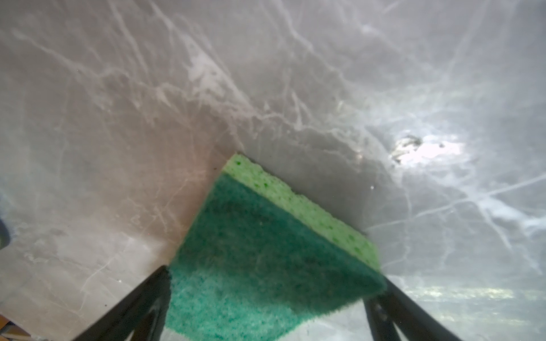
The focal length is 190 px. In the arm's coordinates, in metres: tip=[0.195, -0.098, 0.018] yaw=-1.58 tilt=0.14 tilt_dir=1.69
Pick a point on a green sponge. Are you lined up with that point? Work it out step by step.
Green sponge: pixel (270, 264)
Spot straight below the gripper: (267, 275)
Error right in the image ≈ 0.004 m
Error up in the image ≈ 0.026 m
Image right, in the arm's axes = (cos(yaw), sin(yaw)) = (cos(-1.58), sin(-1.58)) = (-0.009, -1.000)
Image up, in the arm's axes = (-sin(yaw), cos(yaw)) = (1.000, -0.009)
Move = error right · image right + error up · image up = 0.004 · (-0.009, -1.000) + 0.026 · (1.000, -0.009) = (0.026, -0.004) m
New position = tip + move = (0.195, -0.098) + (0.026, -0.004) = (0.221, -0.102) m
Length of the move = √(0.026² + (-0.004)²) = 0.026 m
Lined up (within 0.02 m)? 0.026 ≥ 0.02, so no
